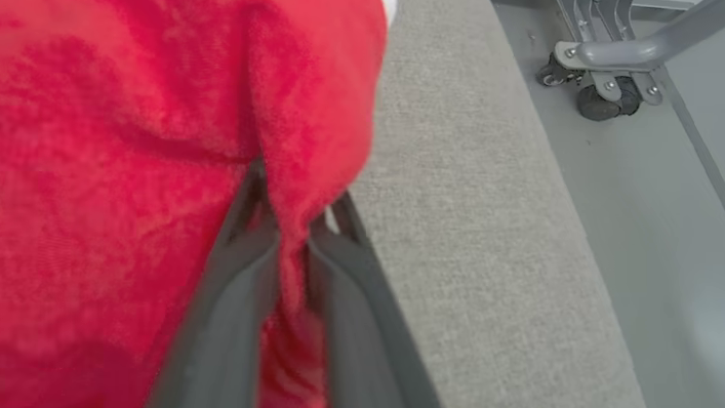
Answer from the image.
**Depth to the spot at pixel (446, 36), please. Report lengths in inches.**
9 in.

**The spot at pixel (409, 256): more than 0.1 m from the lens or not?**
Yes.

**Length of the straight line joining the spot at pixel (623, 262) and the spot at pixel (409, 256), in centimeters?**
58 cm.

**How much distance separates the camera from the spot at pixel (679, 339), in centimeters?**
65 cm.

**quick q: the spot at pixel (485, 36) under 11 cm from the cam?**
No.

